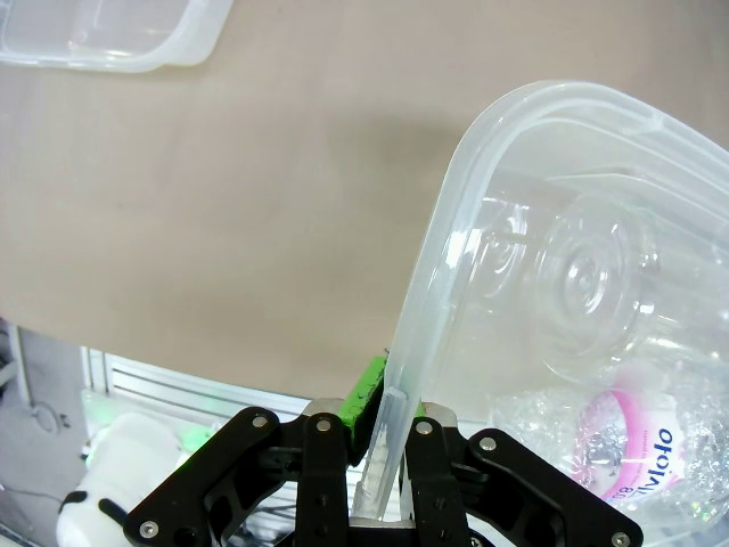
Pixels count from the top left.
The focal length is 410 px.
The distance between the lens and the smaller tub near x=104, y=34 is 26.6 cm.
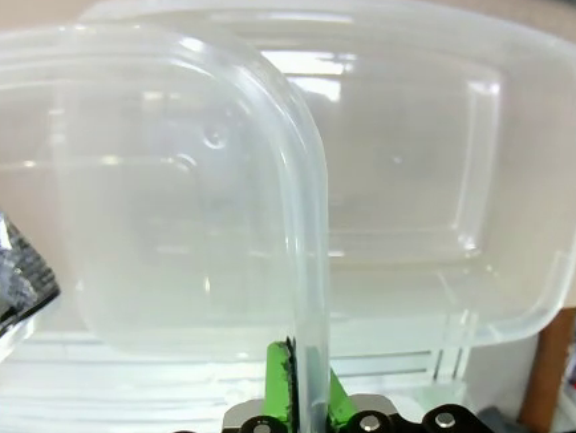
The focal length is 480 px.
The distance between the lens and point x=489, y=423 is 158.6 cm.
